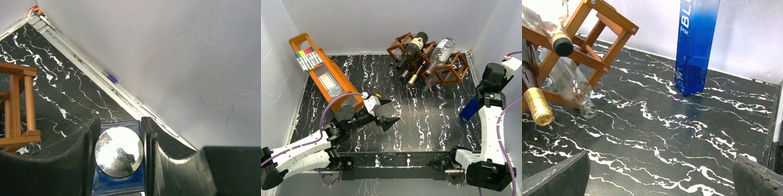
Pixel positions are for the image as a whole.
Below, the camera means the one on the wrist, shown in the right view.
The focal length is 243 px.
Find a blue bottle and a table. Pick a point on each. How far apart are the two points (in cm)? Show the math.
Blue bottle: at (696, 43), depth ≈ 52.1 cm
Table: at (654, 138), depth ≈ 51.3 cm
Offset across the image ≈ 22.4 cm
Depth offset = 52.1 - 51.3 = 0.8 cm
Total distance = √(offset across the image² + depth offset²) = √(22.4² + 0.8²) = 22.4 cm
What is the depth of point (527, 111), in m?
0.56
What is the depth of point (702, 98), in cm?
60.6
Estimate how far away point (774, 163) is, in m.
0.48
